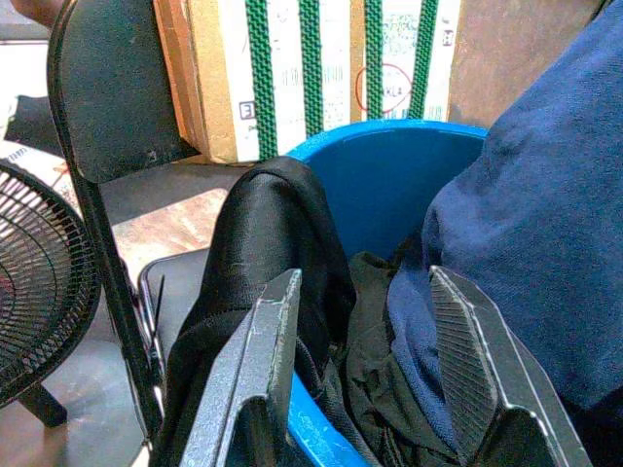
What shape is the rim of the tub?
Round
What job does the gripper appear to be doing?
Handling clothes at a tub
Give me the depth of point (x=231, y=207). (Unit: cm)
22
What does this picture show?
A two-fingered gripper is over a blue tub holding dark and navy cloth, with folding chairs, a fan and a cardboard box nearby.
How far off is point (x=553, y=295) from whoever took this picture (cm)?
18
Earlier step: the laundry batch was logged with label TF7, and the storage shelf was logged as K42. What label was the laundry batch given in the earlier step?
The laundry batch was given the label TF7.
Can you measure the black garment @ (x=263, y=243) to point (x=585, y=194) (cm)?
15
